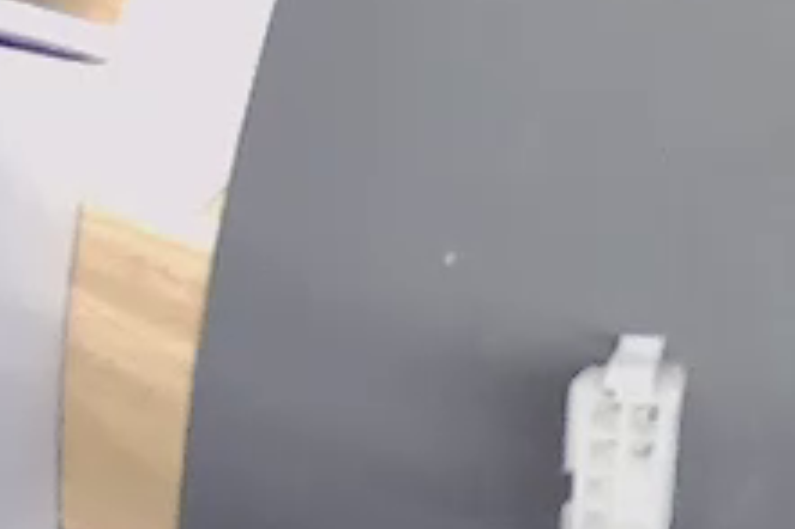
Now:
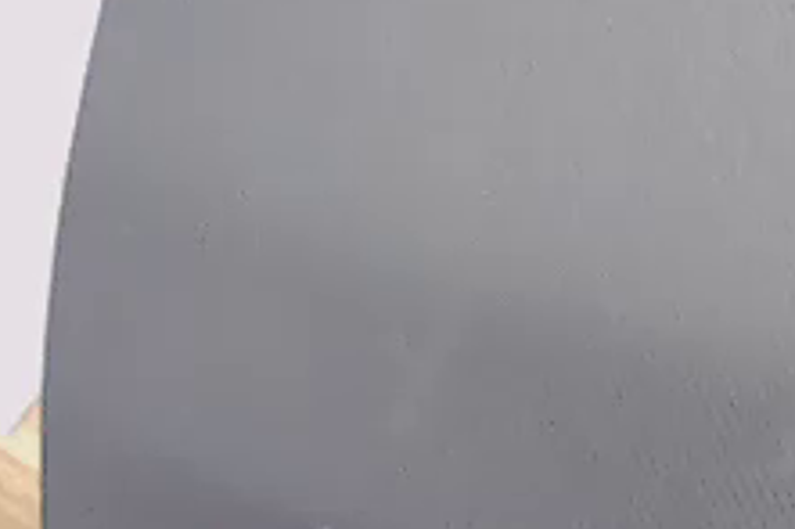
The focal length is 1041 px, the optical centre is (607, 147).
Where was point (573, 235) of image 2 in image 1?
[623, 49]
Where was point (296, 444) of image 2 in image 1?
[431, 198]
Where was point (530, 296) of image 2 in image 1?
[595, 87]
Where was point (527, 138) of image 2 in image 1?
out of view
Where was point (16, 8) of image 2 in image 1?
out of view
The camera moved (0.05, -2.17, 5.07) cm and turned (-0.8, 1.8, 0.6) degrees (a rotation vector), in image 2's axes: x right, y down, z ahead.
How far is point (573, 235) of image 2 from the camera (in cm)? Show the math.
Same point in image 1: (623, 49)
Lens distortion: small
Without the rotation = (623, 49) rotated by (0.8, -1.8, -0.6) degrees = (589, 34)
Disparity in y = 34 − 235 = -201 px
Pixels from centre = 34 − 147 = -113 px
Depth = (focal length × move down − pixels from centre × move ahead) ÷ disparity = (1041 × (-2.17) − (-113) × 5.07) ÷ (-201) = (-2258.97 − (-572.91)) ÷ (-201) = -1686.06 ÷ (-201) = 8.4 cm
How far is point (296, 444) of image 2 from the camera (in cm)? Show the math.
Same point in image 1: (431, 198)
Lens distortion: too large to triangulate
Depth ≈ 8.5 cm
